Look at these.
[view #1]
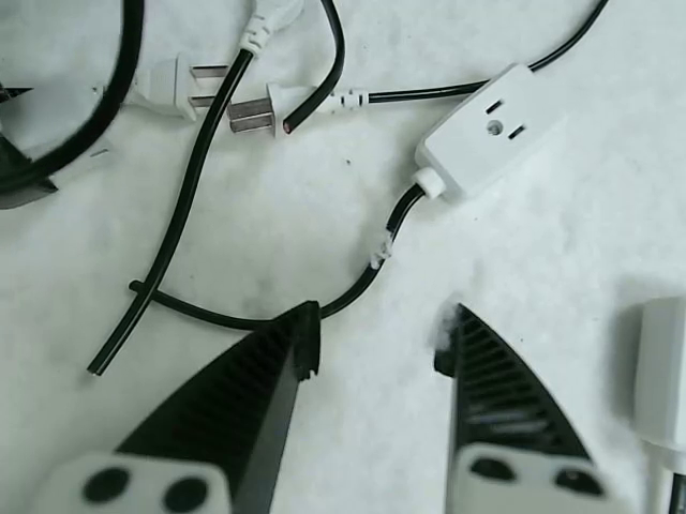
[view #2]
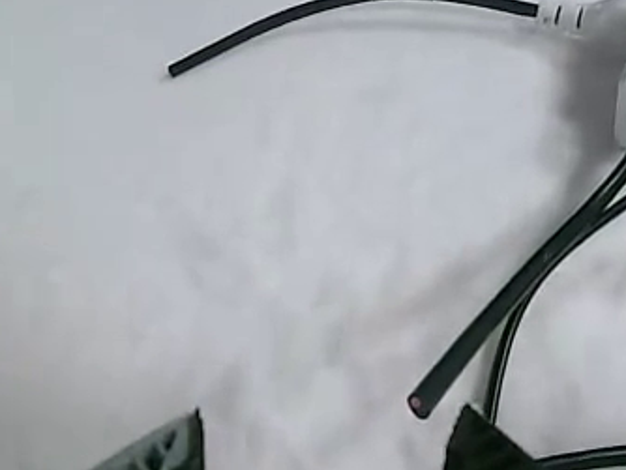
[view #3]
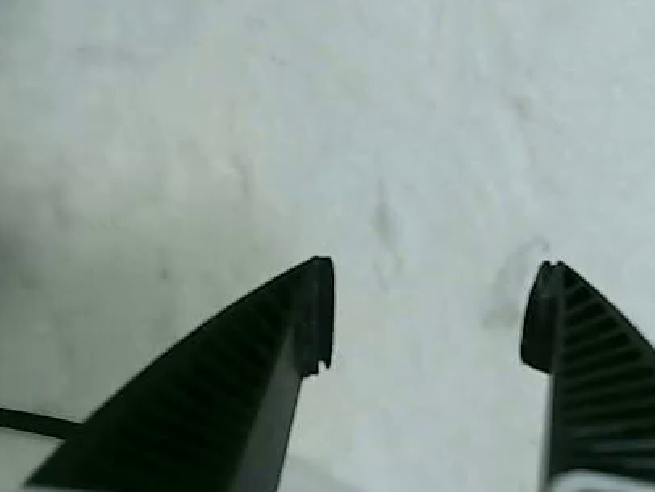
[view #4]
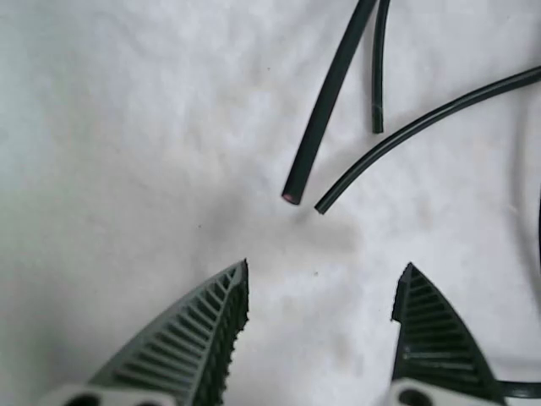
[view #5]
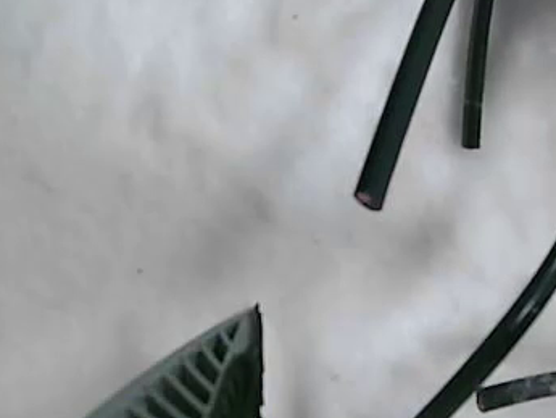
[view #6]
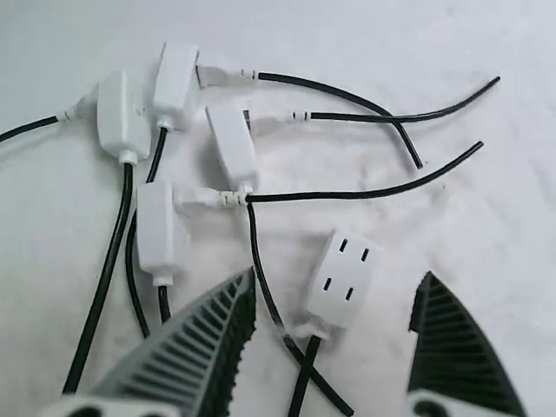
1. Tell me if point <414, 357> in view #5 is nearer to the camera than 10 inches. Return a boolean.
True
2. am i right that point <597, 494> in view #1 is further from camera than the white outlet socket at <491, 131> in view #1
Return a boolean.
False
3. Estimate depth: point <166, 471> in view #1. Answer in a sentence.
The z-distance from the camera to point <166, 471> in view #1 is 2.8 inches.
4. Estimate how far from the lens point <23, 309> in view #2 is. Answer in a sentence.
From the lens, point <23, 309> in view #2 is about 9.4 inches away.
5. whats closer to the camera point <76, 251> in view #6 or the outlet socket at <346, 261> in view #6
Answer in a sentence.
Of point <76, 251> in view #6 and the outlet socket at <346, 261> in view #6, the lower depth value goes to the outlet socket at <346, 261> in view #6.
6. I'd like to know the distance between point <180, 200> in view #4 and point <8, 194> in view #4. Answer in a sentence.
The vector from point <180, 200> in view #4 to point <8, 194> in view #4 has a length of 2.9 inches.
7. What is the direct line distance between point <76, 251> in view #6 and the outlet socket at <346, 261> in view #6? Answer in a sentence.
The 3D distance between point <76, 251> in view #6 and the outlet socket at <346, 261> in view #6 comes to 6.3 inches.
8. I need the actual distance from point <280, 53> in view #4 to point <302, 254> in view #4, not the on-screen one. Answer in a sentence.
The 3D distance between point <280, 53> in view #4 and point <302, 254> in view #4 comes to 2.9 inches.
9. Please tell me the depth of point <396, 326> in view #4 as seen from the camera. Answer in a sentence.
Seen from the camera, point <396, 326> in view #4 lies at a depth of 5.6 inches.
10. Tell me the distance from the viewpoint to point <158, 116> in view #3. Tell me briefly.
The depth of point <158, 116> in view #3 is 9.4 inches.
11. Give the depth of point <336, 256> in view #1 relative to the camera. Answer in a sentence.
Point <336, 256> in view #1 has a depth from the camera of 7.2 inches.
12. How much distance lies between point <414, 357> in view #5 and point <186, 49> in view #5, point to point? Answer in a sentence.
The estimated distance from point <186, 49> in view #5 to point <414, 357> in view #5 is 3.2 inches.
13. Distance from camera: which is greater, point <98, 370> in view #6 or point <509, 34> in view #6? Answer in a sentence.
Checking point <98, 370> in view #6 against point <509, 34> in view #6, the farther from the camera turns out to be point <509, 34> in view #6.
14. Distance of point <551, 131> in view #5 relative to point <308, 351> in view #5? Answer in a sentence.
Taking depth into account, point <308, 351> in view #5 and point <551, 131> in view #5 are 2.7 inches apart.
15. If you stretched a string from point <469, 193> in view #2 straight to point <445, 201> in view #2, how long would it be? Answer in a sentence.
Point <445, 201> in view #2 lies at a distance from point <469, 193> in view #2 of about 0.3 inches.
